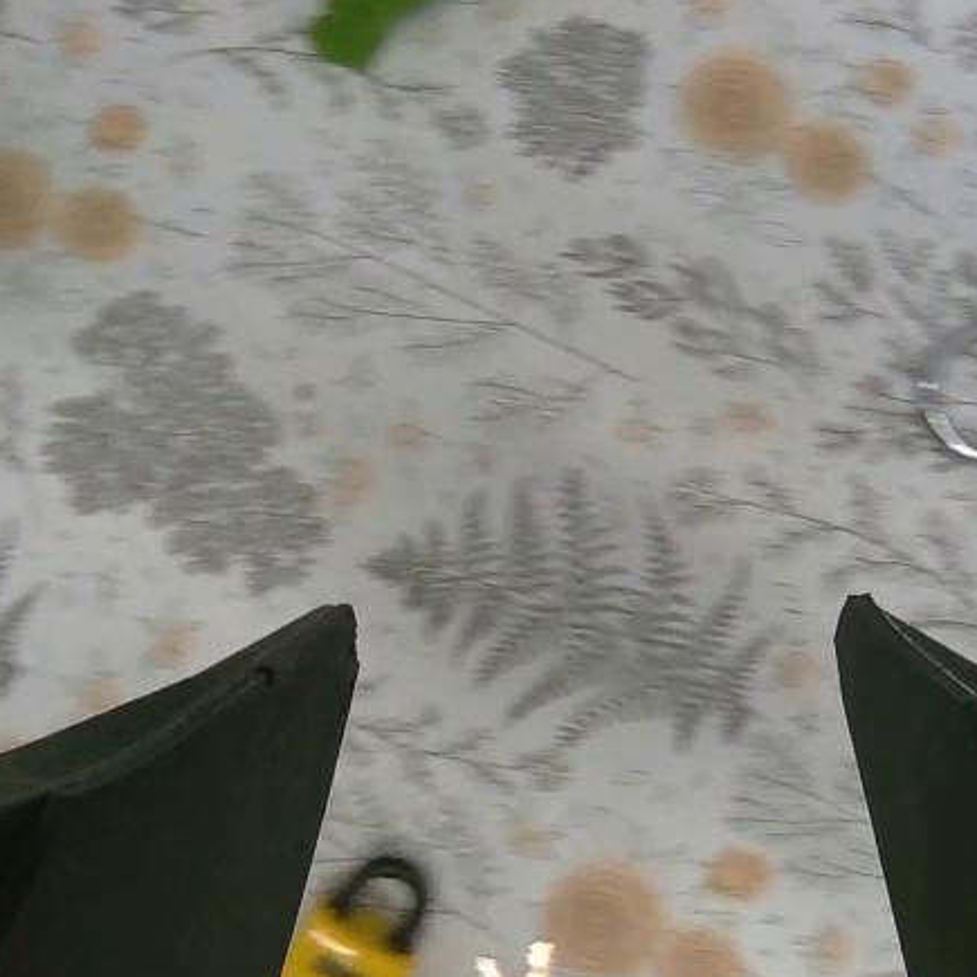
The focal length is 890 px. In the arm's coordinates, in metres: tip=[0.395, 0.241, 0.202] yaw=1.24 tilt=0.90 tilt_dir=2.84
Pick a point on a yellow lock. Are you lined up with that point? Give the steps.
Yellow lock: pixel (351, 957)
Going straight down, the gripper lands at: (626, 573)
Error right in the image ≈ -0.098 m
Error up in the image ≈ -0.137 m
Image right, in the arm's axes = (cos(yaw), sin(yaw)) = (cos(1.24), sin(1.24)) = (0.325, 0.946)
Image up, in the arm's axes = (-sin(yaw), cos(yaw)) = (-0.946, 0.325)
Move = error right · image right + error up · image up = -0.098 · (0.325, 0.946) + (-0.137) · (-0.946, 0.325) = (0.098, -0.137) m
New position = tip + move = (0.395, 0.241) + (0.098, -0.137) = (0.493, 0.104) m
Length of the move = √(0.098² + (-0.137)²) = 0.168 m
Lined up (within 0.02 m)? 0.168 ≥ 0.02, so no
